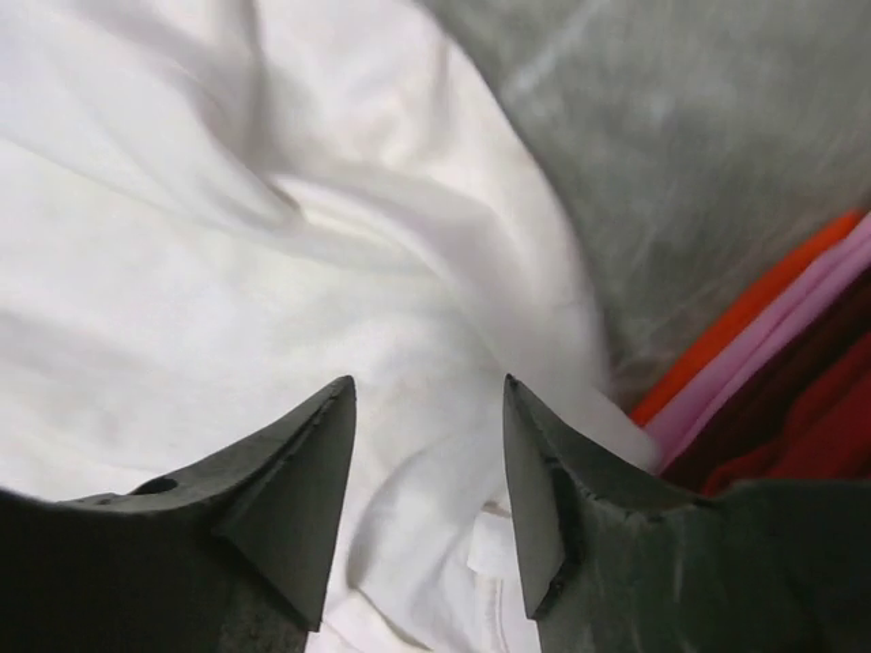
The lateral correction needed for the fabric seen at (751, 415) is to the right.
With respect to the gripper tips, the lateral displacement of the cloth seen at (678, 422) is 3 inches to the right.
